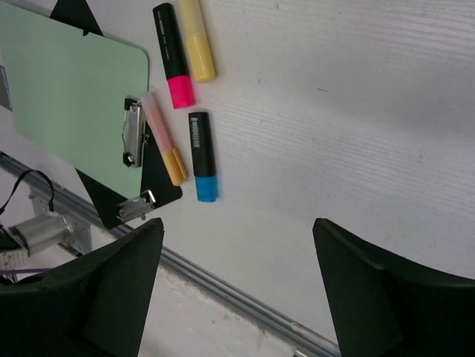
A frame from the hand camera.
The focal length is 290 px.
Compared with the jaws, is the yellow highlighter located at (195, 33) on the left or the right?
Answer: left
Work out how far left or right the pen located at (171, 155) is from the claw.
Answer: 8.1 centimetres to the left
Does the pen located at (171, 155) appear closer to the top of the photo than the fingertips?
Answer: yes
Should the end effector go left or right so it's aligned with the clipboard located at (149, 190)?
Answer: left
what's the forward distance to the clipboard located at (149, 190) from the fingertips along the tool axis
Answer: ~18.8 centimetres
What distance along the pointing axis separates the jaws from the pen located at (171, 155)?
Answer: ~17.6 centimetres
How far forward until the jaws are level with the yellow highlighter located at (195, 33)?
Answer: ~21.2 centimetres
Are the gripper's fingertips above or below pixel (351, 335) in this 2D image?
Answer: above
